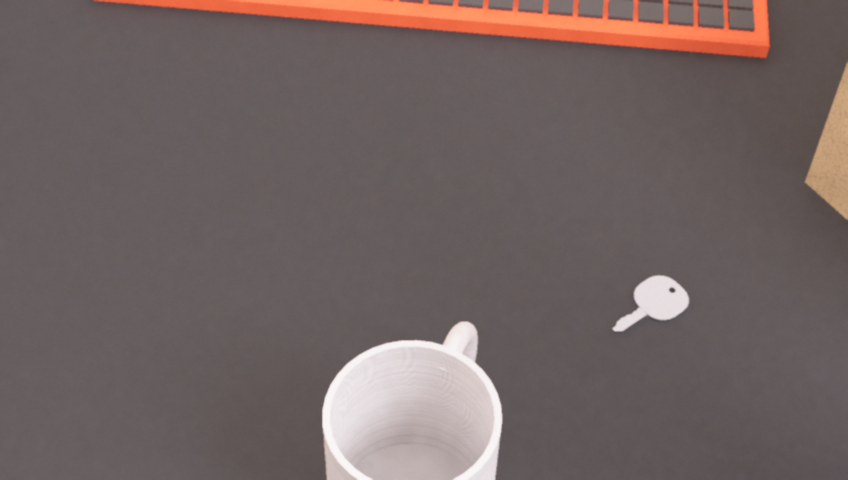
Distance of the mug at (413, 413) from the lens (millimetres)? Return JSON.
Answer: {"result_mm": 693}
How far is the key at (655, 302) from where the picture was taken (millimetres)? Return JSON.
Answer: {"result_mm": 775}
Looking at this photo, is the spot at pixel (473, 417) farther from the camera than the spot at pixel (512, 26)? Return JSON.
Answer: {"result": false}
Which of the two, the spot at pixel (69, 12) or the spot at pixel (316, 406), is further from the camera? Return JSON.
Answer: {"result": "spot at pixel (69, 12)"}
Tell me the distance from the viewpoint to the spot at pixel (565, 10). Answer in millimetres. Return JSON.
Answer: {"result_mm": 896}
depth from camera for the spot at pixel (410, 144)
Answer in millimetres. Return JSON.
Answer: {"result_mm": 846}
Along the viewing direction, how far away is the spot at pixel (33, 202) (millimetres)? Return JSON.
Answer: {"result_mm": 814}
